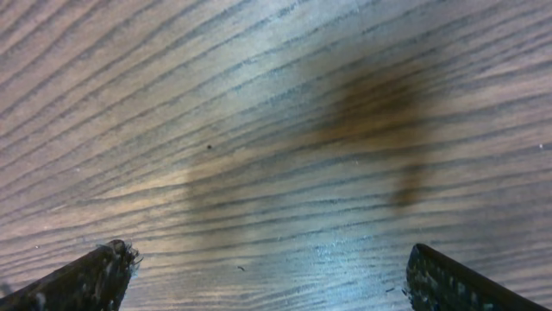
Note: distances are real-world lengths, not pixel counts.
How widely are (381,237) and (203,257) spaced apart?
89 mm

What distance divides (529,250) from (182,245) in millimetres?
153

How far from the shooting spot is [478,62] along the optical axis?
96 millimetres

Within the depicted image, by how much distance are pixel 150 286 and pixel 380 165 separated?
0.141 metres

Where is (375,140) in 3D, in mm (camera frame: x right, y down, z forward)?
(40, -5, 110)

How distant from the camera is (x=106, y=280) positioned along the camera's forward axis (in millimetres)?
78

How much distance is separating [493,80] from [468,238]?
6.2 cm

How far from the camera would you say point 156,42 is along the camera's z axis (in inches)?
4.60

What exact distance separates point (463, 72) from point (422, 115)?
0.019 m

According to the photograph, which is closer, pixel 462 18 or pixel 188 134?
pixel 462 18

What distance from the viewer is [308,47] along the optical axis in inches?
4.15

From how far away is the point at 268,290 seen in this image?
14.2 centimetres

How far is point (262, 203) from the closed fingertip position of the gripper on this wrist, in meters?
0.036

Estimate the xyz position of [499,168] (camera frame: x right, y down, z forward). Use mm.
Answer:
(85, 5, 104)

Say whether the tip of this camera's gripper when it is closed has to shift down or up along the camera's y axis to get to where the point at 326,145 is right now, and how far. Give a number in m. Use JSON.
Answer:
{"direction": "up", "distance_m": 0.038}

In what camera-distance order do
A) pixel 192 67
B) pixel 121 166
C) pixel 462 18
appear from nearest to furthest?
pixel 462 18 → pixel 192 67 → pixel 121 166

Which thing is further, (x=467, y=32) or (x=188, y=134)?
(x=188, y=134)

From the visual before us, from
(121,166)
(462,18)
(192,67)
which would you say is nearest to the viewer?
(462,18)

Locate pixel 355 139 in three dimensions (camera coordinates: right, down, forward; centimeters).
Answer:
(3.3, -0.6, 11.2)

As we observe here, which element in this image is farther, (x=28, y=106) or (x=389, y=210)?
(x=28, y=106)

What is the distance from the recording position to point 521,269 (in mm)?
113

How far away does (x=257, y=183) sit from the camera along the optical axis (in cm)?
12.6

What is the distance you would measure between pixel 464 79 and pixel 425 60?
0.050ft

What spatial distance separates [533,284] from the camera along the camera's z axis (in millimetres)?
114

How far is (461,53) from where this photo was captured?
0.096 meters

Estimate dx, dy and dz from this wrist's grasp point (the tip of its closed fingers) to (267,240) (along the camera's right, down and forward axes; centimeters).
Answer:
(-0.3, 0.6, 3.9)

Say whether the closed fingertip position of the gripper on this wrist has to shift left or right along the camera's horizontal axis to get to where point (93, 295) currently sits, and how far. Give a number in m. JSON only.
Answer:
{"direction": "left", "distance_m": 0.048}
